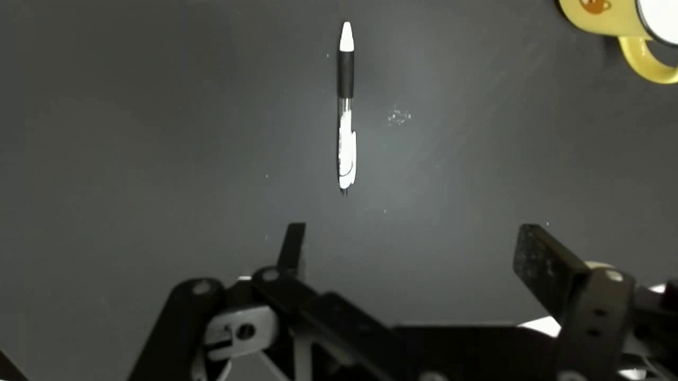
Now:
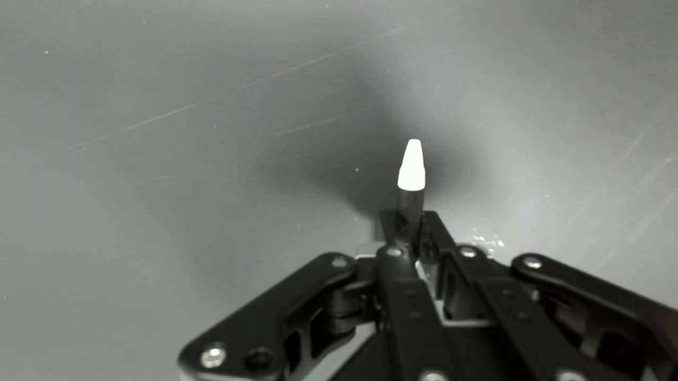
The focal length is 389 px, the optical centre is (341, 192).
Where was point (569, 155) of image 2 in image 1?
[453, 64]
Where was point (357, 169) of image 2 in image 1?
[327, 57]
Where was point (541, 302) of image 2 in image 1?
on the gripper
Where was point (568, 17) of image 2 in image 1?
out of view
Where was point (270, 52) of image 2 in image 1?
out of view
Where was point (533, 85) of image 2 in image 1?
[437, 16]
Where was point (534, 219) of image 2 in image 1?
[430, 103]
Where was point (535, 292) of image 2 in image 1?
on the gripper
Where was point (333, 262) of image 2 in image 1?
on the gripper
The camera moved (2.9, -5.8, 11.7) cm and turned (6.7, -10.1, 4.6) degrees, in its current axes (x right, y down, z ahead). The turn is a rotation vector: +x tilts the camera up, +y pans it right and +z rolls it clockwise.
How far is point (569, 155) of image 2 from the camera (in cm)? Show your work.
Same point in image 1: (453, 64)
Lens distortion: small
With the camera's turn undone = (453, 64) rotated by (-6.7, 10.1, -4.6) degrees = (517, 95)
Parallax in y = 95 - 155 = -60 px
Pixels from centre = 95 - 192 = -97 px
Depth = (focal length × move down - pixels from centre × move ahead) / parallax = (389 × (-5.8) - (-97) × 11.7) / (-60) = (-2256.2 - (-1134.9)) / (-60) = -1121.3 / (-60) = 18.7 cm
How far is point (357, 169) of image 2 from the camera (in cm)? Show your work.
Same point in image 1: (327, 57)
Lens distortion: small
With the camera's turn undone = (327, 57) rotated by (-6.7, 10.1, -4.6) degrees = (387, 104)
Parallax in y = 104 - 169 = -65 px
Pixels from centre = 104 - 192 = -88 px
Depth = (focal length × move down - pixels from centre × move ahead) / parallax = (389 × (-5.8) - (-88) × 11.7) / (-65) = (-2256.2 - (-1029.6)) / (-65) = -1226.6 / (-65) = 18.9 cm
